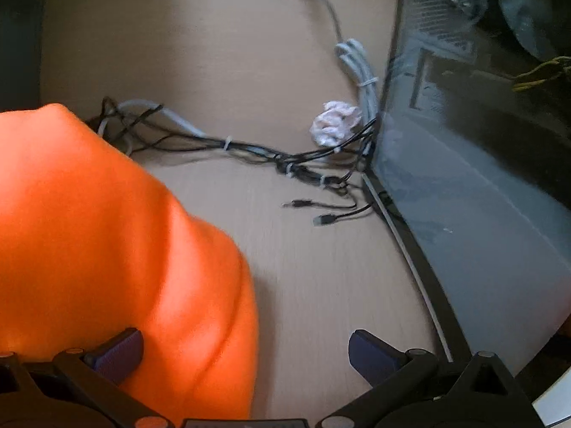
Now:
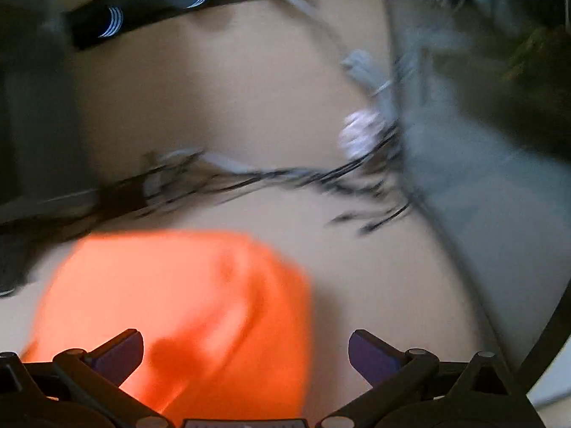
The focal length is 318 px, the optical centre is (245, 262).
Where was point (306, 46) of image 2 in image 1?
[301, 23]
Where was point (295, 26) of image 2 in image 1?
[295, 1]
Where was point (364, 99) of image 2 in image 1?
[349, 89]
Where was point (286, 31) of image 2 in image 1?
[285, 4]
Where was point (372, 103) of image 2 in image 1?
[355, 95]
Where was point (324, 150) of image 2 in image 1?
[292, 133]
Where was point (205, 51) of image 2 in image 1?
[195, 5]
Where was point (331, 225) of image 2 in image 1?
[284, 209]
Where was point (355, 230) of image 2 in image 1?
[309, 219]
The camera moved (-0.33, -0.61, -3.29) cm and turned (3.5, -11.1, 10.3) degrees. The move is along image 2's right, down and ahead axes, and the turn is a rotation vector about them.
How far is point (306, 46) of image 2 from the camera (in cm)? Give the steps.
Match in image 1: (301, 23)
Lens distortion: too large to triangulate
Depth by eye ≈ 35.9 cm
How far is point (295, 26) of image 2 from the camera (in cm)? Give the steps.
Match in image 1: (295, 1)
Lens distortion: too large to triangulate
Depth by eye ≈ 34.1 cm
